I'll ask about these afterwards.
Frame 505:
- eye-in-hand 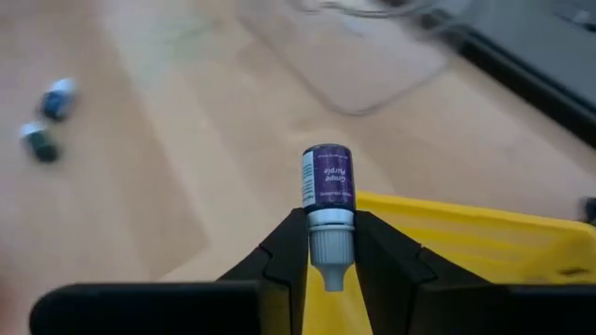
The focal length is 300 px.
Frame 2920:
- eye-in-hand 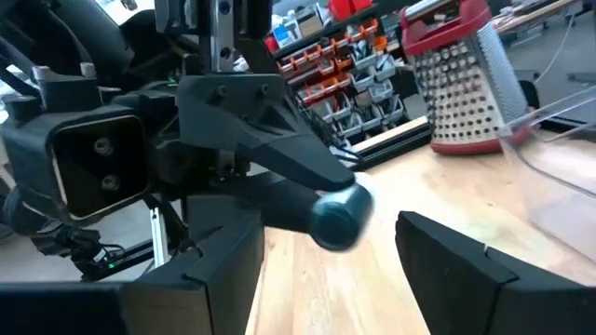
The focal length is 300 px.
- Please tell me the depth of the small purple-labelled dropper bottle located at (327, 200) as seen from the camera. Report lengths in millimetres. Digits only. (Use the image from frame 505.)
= 96
